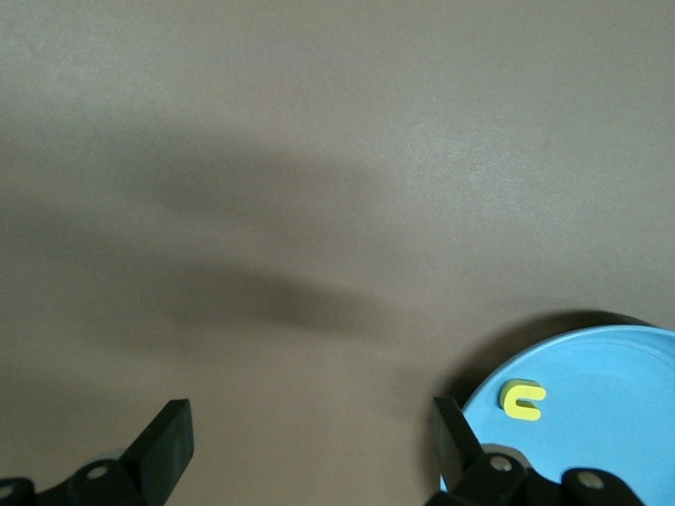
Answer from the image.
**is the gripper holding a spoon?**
no, it isn't

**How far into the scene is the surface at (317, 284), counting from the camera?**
24.9 centimeters.

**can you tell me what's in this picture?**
a black two-fingered gripper is over a plain greyish-brown surface, with a yellow c-shaped piece on a light blue plate at the lower right.

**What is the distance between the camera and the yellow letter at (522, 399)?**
25.7 centimeters.

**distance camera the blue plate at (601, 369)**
25.1 centimeters.

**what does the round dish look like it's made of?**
probably plastic

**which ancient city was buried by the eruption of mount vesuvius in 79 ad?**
pompeii

